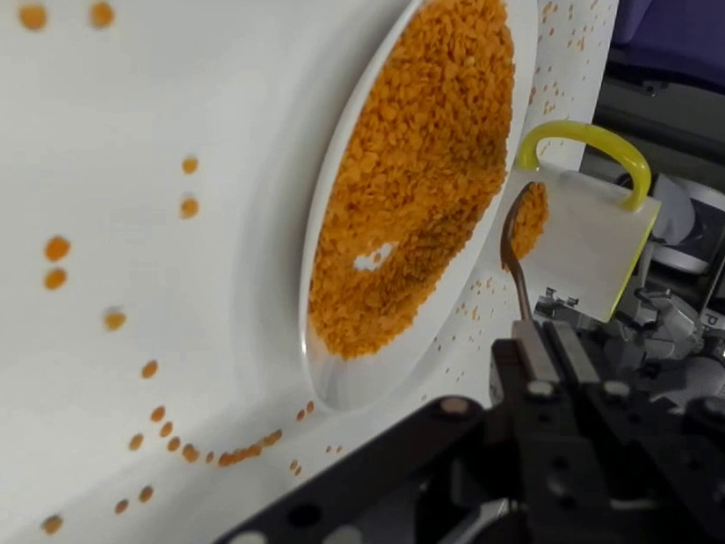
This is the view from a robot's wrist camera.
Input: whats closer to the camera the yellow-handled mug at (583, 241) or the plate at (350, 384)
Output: plate
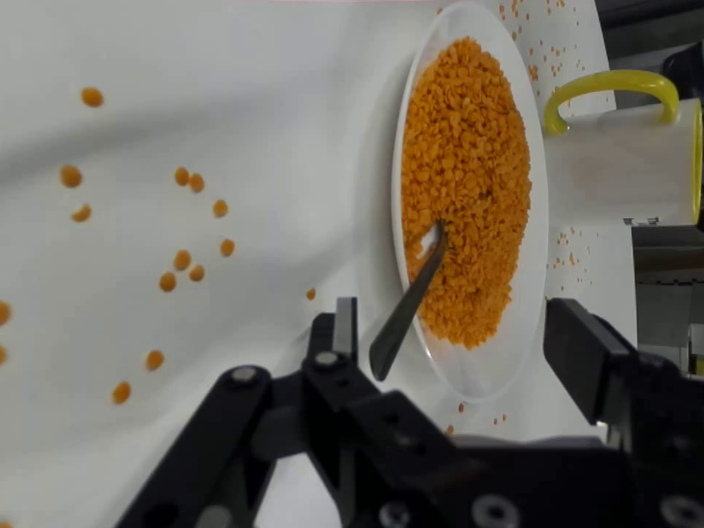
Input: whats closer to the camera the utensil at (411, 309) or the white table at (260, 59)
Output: white table
